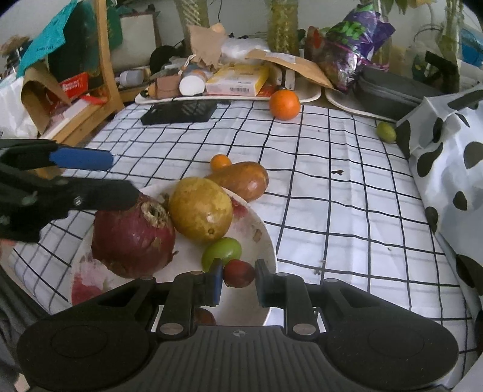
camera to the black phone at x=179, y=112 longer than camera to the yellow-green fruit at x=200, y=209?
yes
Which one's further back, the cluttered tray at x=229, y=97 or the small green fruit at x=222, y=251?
the cluttered tray
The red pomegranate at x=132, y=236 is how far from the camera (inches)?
~6.2 inches
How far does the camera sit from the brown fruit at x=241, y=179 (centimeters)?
~22.8 centimeters
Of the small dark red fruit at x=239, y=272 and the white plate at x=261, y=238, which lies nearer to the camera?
the small dark red fruit
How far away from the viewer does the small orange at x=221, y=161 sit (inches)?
~10.4 inches
